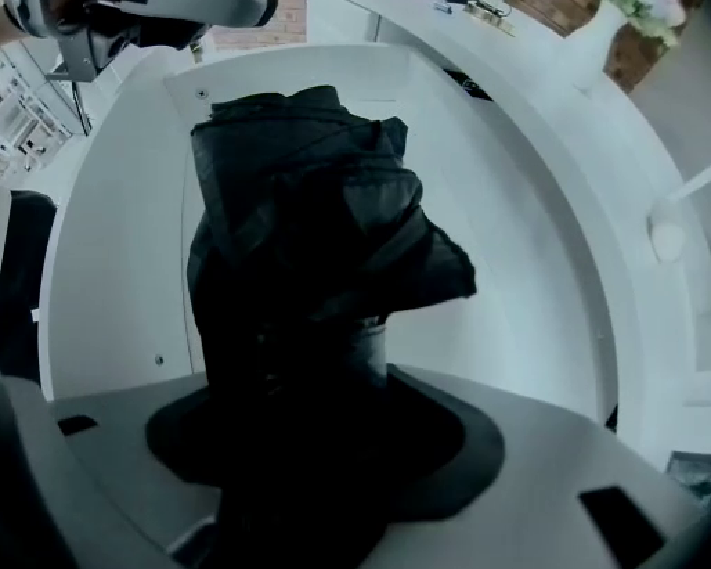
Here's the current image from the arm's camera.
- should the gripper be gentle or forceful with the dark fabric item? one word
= Gentle
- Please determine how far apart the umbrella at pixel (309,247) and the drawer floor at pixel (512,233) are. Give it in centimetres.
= 17.1
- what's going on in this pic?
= A wrist camera looks down at a bunched black fabric item, which looks like a folded umbrella, in front of a white drawer-like compartment, with a white surface and a vase of flowers off to the side.
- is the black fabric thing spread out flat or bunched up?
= It's bunched up in loose folds.
